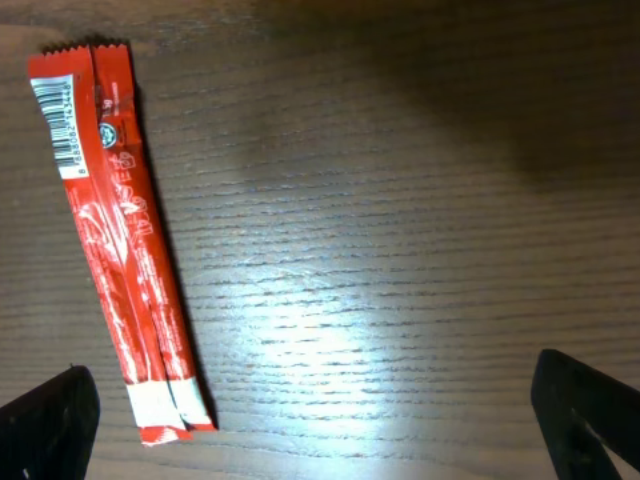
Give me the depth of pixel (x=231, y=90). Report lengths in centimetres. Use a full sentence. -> From where the picture was taken, pixel (x=231, y=90) is about 13.8 cm away.
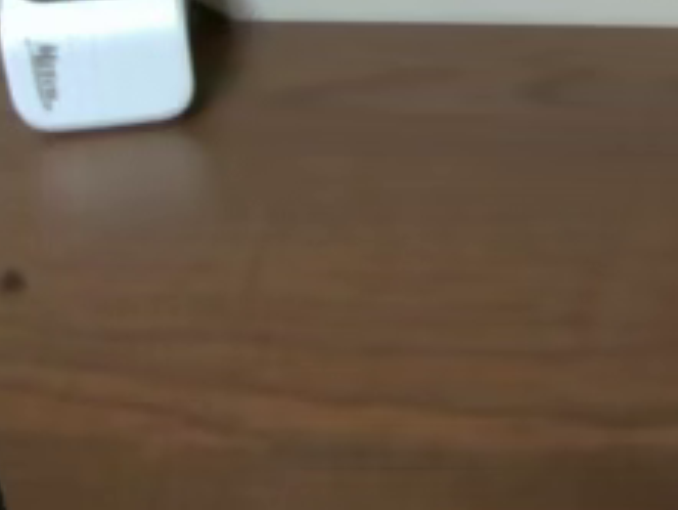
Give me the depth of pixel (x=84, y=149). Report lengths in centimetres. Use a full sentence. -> From where the picture was taken, pixel (x=84, y=149) is about 50.3 cm away.
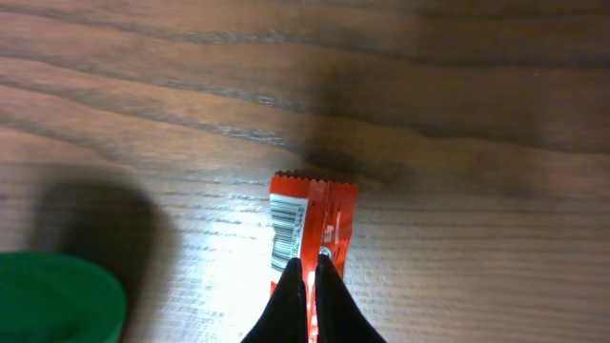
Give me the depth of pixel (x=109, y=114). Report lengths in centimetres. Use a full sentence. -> From where the picture was taken, pixel (x=109, y=114) is about 12.5 cm away.
